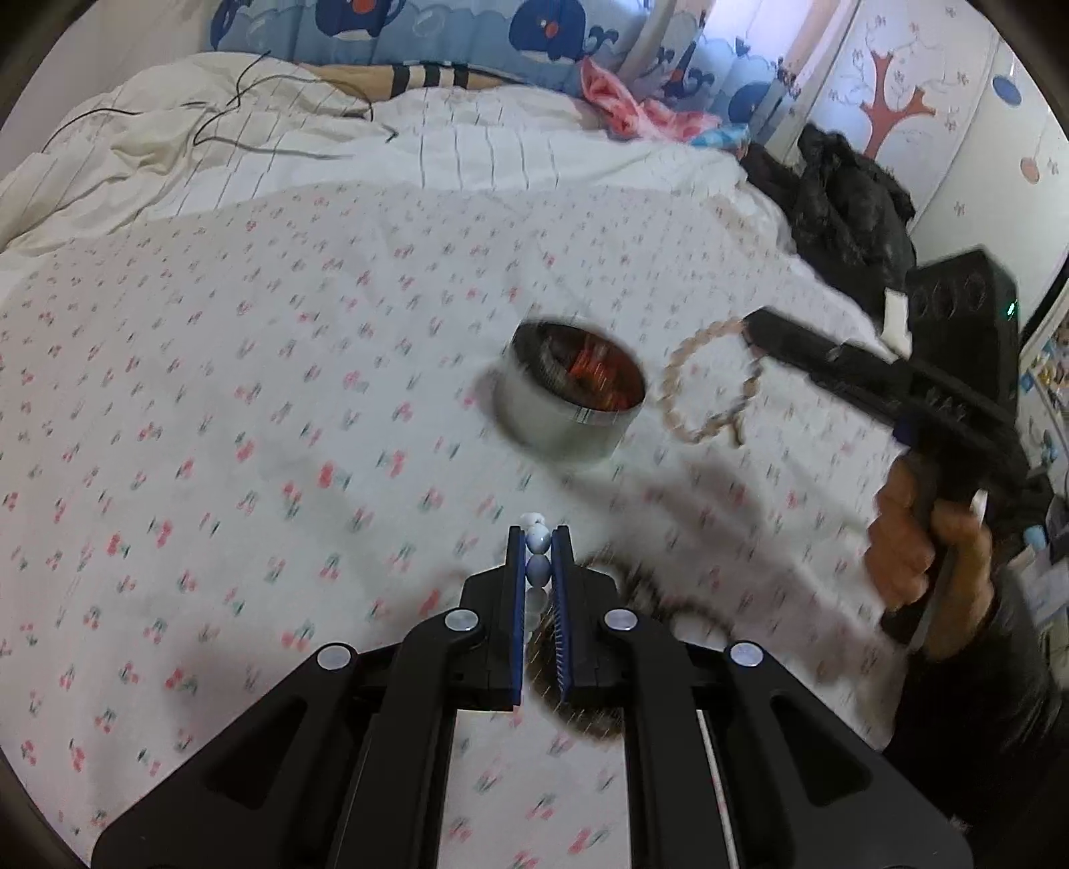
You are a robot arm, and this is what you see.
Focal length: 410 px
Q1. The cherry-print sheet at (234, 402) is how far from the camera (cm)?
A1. Looks like 21.2cm.

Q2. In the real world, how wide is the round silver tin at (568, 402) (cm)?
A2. 8.9cm

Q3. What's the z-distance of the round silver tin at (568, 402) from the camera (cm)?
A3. 24.3cm, roughly.

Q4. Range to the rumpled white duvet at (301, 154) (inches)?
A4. It's 16.7in away.

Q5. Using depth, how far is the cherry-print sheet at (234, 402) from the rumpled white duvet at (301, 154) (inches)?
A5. They're about 18.3in apart.

